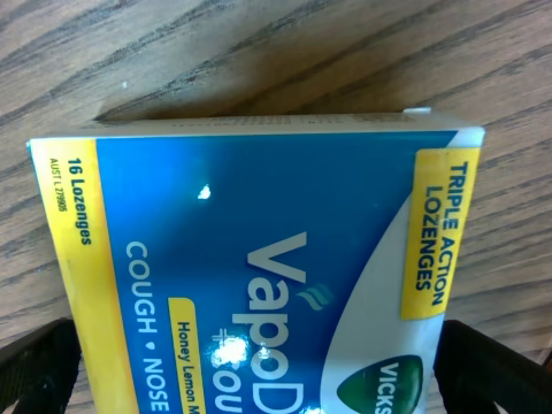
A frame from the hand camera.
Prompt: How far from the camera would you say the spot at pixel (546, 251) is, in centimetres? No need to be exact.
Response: 11 centimetres.

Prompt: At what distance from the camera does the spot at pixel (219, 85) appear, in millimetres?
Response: 88 millimetres.

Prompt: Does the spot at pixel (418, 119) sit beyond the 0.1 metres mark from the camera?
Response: No.

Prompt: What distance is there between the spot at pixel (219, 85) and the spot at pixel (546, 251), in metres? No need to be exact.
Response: 0.10 metres.

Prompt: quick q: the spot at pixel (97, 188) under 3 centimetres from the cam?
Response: No.

